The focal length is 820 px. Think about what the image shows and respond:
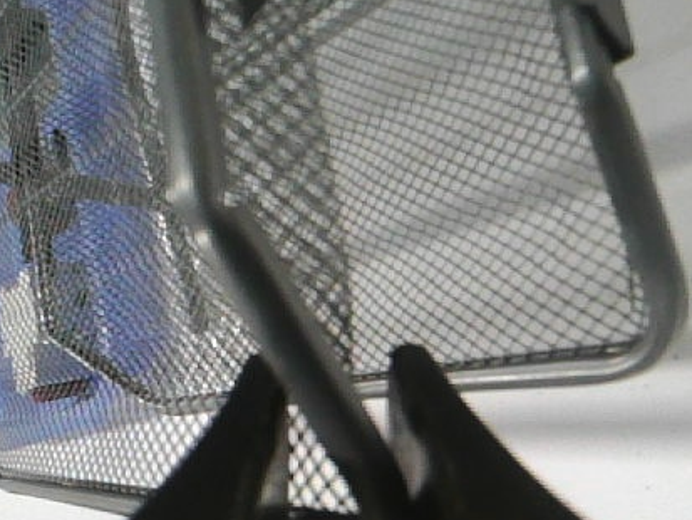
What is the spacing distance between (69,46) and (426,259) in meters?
0.14

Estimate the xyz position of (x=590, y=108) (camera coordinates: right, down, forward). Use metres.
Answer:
(0.034, -0.021, 0.114)

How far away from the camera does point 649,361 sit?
5.49 inches

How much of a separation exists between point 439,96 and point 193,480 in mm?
159

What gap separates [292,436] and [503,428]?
5.08 inches

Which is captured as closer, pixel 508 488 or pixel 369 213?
pixel 508 488

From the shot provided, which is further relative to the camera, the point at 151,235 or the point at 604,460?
the point at 151,235

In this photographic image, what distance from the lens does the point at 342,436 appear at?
82 mm

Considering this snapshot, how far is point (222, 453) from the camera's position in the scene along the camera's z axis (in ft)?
0.28

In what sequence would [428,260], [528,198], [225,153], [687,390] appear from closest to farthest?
[225,153]
[687,390]
[528,198]
[428,260]

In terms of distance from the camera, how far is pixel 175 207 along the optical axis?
0.07 m

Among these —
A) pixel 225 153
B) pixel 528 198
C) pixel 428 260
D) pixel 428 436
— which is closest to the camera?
pixel 225 153

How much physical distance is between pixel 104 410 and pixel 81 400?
1.9 centimetres

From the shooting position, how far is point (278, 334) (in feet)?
0.24

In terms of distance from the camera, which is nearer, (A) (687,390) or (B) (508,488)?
(B) (508,488)

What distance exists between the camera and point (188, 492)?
0.08m

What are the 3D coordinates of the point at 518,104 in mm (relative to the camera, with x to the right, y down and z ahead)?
(43, -39, 205)

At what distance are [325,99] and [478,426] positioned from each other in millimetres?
187

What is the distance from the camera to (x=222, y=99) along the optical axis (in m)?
0.07

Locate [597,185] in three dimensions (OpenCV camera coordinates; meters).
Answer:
(0.059, -0.018, 0.194)

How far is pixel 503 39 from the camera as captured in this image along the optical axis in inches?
8.06

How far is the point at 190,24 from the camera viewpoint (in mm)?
68

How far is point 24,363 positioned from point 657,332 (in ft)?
0.68
